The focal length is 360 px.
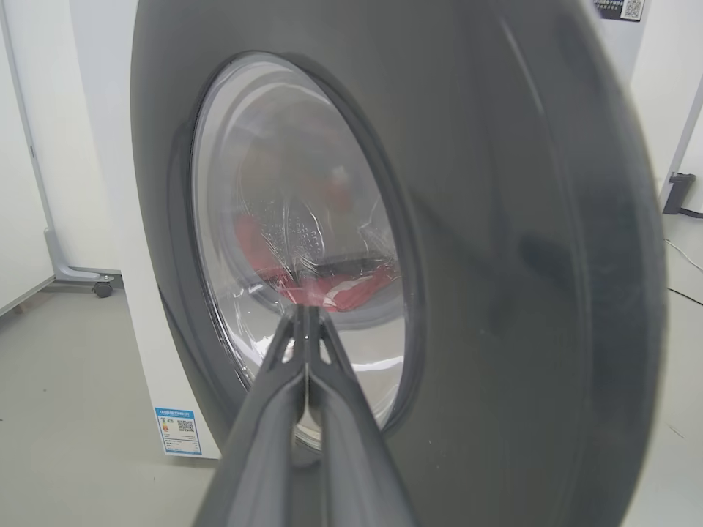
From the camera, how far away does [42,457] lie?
0.48 metres

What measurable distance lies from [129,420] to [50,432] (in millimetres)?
123

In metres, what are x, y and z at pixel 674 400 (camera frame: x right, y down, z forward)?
(0.752, 0.321, 0.862)

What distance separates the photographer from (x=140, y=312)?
17.70 inches

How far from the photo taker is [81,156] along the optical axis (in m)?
0.90

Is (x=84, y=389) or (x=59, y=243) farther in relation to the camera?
(x=59, y=243)

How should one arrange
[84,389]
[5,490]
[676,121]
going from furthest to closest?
[676,121] → [84,389] → [5,490]

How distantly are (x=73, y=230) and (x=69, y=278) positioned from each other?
0.15 metres

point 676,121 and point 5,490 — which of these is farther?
point 676,121

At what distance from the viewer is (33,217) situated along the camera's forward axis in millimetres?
910

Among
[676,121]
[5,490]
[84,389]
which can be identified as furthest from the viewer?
[676,121]

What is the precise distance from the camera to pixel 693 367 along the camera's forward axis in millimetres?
999

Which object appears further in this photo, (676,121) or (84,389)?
(676,121)

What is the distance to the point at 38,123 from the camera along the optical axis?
86.1 centimetres

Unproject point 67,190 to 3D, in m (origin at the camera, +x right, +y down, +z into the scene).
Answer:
(-0.808, -0.211, 0.936)

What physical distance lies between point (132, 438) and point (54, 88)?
0.88 metres

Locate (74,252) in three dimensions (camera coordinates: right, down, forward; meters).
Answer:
(-0.853, -0.036, 1.013)

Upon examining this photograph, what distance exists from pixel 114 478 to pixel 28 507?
0.368 feet

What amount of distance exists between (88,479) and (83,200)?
79.1 centimetres

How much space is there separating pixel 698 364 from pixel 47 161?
1.87 m

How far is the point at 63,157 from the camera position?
898 mm

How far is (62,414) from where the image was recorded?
0.55 metres

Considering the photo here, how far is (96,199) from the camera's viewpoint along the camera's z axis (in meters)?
0.95
